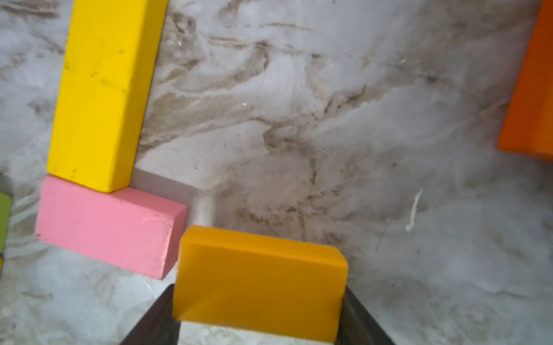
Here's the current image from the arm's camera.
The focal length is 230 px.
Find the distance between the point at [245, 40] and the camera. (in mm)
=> 96 mm.
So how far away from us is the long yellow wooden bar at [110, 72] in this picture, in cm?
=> 8.4 cm.
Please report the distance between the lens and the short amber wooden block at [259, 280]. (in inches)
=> 3.1 in.
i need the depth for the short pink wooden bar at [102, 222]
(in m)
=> 0.092 m.
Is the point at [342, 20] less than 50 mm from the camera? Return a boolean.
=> False
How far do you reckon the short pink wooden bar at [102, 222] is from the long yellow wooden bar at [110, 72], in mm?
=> 57 mm.
